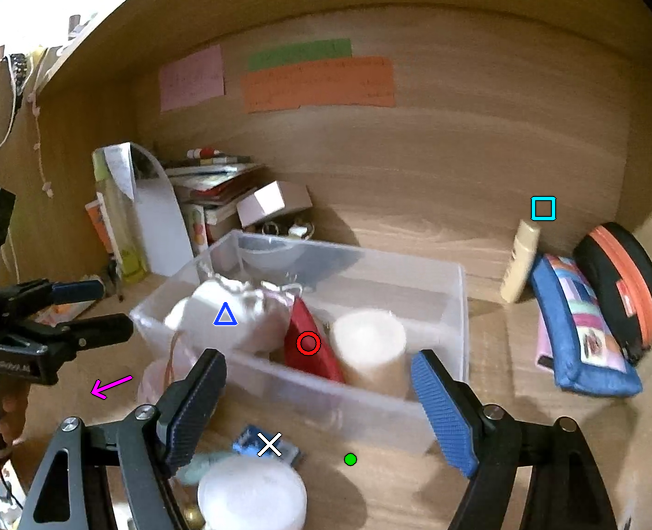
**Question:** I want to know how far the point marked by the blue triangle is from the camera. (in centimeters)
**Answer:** 19.5

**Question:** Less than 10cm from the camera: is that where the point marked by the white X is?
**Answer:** no

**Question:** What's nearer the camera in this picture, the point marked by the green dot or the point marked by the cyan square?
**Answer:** point marked by the green dot

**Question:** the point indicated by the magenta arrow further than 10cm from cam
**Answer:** yes

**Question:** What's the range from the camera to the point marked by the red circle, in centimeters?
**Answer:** 18.4

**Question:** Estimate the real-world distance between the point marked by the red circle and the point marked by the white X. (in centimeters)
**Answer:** 8.4

